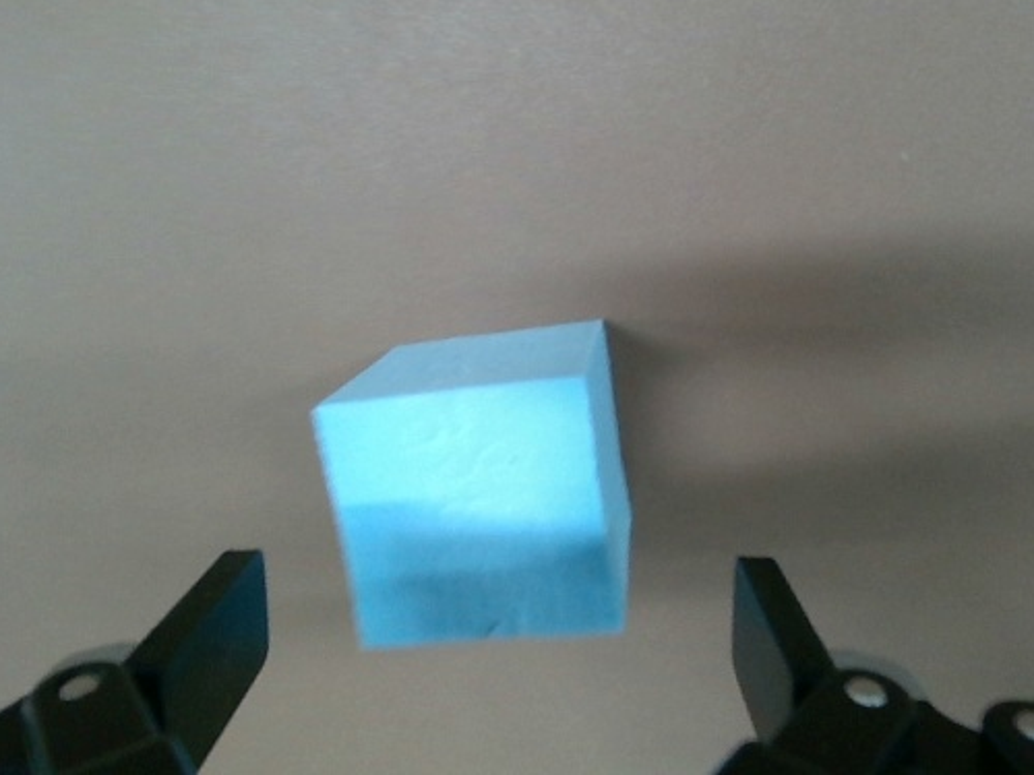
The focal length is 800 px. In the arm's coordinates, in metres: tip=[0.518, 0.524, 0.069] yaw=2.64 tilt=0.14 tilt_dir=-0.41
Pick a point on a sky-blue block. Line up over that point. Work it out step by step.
Sky-blue block: at (468, 453)
Where the gripper would land: (513, 556)
Offset right in the image ≈ -0.009 m
Offset up in the image ≈ 0.022 m
Image right, in the arm's axes = (cos(yaw), sin(yaw)) = (cos(2.64), sin(2.64)) = (-0.877, 0.481)
Image up, in the arm's axes = (-sin(yaw), cos(yaw)) = (-0.481, -0.877)
Move = offset right × image right + offset up × image up = -0.009 × (-0.877, 0.481) + 0.022 × (-0.481, -0.877) = (-0.003, -0.024) m
Goal = tip + move = (0.518, 0.524) + (-0.003, -0.024) = (0.515, 0.500) m
Length of the move = √((-0.003)² + (-0.024)²) = 0.024 m
Lined up before moving (within 0.02 m)? 0.024 ≥ 0.02, so no
